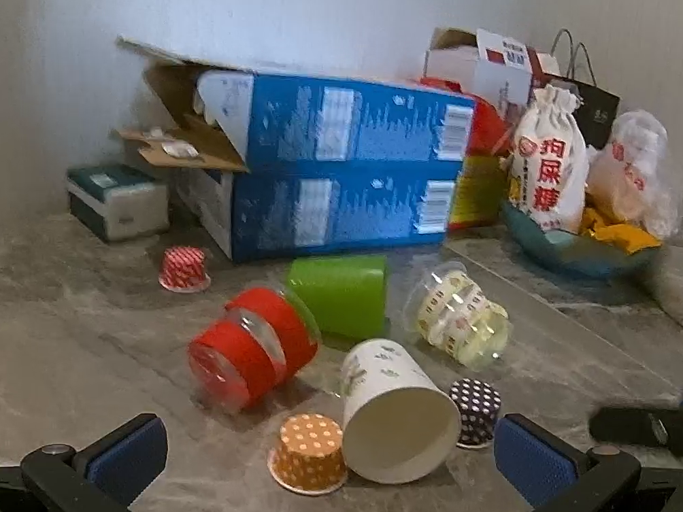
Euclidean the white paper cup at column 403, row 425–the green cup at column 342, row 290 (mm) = 151
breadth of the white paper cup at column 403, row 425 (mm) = 65
